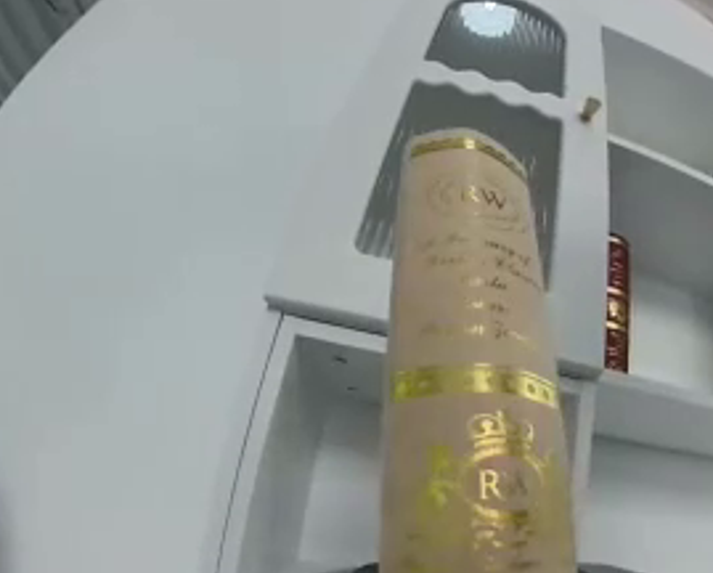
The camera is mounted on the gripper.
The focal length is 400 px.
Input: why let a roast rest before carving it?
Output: Resting lets the juices settle so less runs out when you cut it.
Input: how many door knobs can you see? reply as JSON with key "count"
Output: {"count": 1}
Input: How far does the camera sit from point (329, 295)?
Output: 0.337 m
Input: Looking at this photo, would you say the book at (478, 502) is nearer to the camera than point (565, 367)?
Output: yes
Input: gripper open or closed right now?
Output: Can't tell, jaws aren't clearly visible
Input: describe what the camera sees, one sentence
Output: A beige, book-spine-like object with gold bands and lettering stands upright close to the camera, in front of a white cabinet with open shelves and a ribbed-panel door.
